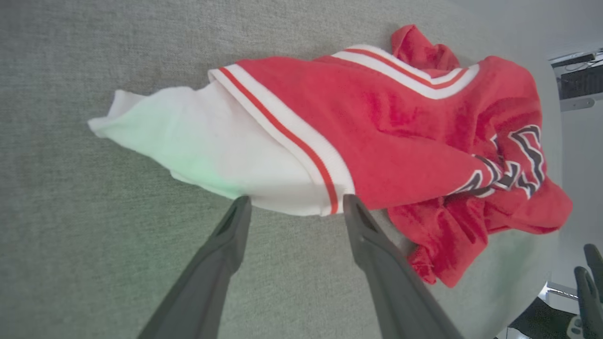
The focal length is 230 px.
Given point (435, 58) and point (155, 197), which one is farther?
point (435, 58)

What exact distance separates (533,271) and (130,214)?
24.33 inches

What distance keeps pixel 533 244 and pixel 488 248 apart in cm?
20.6

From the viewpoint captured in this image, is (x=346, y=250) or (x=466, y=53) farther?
(x=466, y=53)

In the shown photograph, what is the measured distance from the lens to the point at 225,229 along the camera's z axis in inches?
3.28

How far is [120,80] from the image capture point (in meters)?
0.12

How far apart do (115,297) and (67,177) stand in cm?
6.9

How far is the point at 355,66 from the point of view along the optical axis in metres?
0.15

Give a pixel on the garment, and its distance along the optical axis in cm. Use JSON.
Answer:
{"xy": [400, 122], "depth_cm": 16.6}

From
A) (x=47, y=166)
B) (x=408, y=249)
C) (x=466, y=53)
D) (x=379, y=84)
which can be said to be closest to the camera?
(x=47, y=166)

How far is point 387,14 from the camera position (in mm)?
220

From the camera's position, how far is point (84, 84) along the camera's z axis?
114 millimetres

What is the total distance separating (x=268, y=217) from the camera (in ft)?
0.52

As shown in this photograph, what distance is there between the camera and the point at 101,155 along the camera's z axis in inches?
4.59

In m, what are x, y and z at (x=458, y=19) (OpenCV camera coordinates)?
(0.197, -0.179, 0.278)

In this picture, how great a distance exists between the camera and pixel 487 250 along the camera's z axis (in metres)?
0.29

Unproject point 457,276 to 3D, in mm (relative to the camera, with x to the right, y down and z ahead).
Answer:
(132, 96, 189)

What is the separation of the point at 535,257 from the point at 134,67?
2.095 ft
